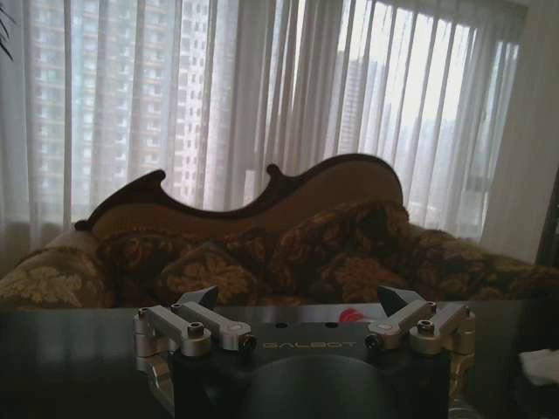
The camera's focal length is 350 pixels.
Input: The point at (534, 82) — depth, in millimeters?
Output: 2048 mm
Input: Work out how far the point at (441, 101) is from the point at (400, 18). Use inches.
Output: 26.6 in
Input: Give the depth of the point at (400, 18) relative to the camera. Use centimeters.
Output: 240.8 cm
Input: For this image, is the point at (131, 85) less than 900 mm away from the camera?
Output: nope
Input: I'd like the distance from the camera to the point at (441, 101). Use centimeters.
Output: 261.4 cm
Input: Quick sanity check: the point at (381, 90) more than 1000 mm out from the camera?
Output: yep
